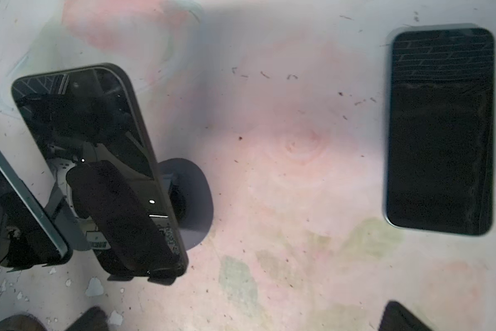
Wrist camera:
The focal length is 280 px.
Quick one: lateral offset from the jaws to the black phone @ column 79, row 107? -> Should be 8.6 centimeters to the left.
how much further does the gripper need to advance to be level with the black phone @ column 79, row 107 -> Roughly 8.9 centimeters ahead of the tips.
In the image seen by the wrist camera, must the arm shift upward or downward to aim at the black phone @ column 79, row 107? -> That's a move up.
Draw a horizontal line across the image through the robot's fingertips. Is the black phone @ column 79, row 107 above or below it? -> The black phone @ column 79, row 107 appears above the robot's fingertips in the image.
